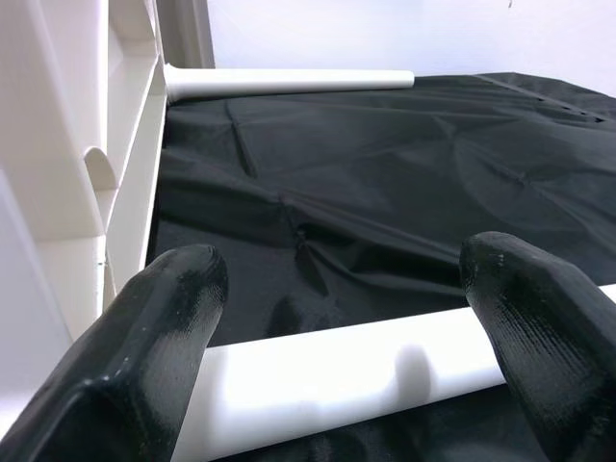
farther target (the surface at (295, 294), the leg at (336, 371)) - The surface at (295, 294)
the surface at (239, 48) depth - 60.3 cm
farthest of the surface at (229, 446) and the surface at (315, 318) - The surface at (315, 318)
